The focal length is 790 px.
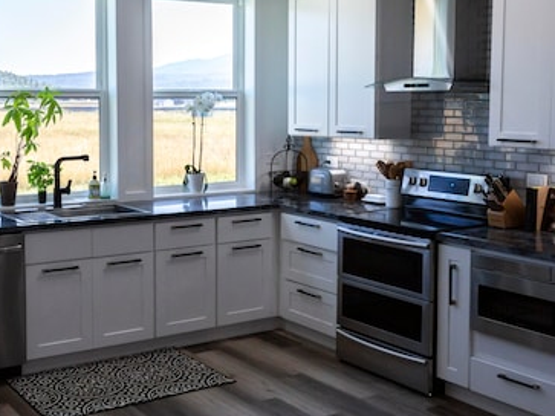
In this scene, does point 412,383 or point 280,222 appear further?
point 280,222

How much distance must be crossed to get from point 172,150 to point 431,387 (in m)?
2.41

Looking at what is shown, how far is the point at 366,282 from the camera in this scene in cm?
457

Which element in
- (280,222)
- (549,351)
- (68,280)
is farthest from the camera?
(280,222)

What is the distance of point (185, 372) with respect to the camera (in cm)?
452

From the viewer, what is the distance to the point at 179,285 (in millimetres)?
4886

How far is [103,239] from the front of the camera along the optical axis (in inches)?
178

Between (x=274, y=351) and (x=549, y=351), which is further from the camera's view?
(x=274, y=351)

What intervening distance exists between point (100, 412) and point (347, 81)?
2.56 m

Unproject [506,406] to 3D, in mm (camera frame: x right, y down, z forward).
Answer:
(1106, 959, 4014)

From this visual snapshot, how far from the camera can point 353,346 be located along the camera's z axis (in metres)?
4.67

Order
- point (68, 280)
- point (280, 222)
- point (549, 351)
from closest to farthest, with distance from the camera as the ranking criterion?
point (549, 351), point (68, 280), point (280, 222)

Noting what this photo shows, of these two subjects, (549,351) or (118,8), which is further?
(118,8)

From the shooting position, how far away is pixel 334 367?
15.4 feet

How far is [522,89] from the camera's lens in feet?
13.4

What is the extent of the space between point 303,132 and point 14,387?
8.43 feet

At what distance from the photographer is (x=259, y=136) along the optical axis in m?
5.84

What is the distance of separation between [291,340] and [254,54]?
207 centimetres

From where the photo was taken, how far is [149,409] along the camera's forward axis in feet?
13.1

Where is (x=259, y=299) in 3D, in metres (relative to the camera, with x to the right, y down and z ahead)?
(-0.12, 0.60, 5.26)

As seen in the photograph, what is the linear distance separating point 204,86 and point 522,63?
238cm

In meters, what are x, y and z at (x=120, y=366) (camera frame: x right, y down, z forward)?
(-0.92, 0.93, 4.59)

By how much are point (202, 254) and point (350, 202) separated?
1055 mm
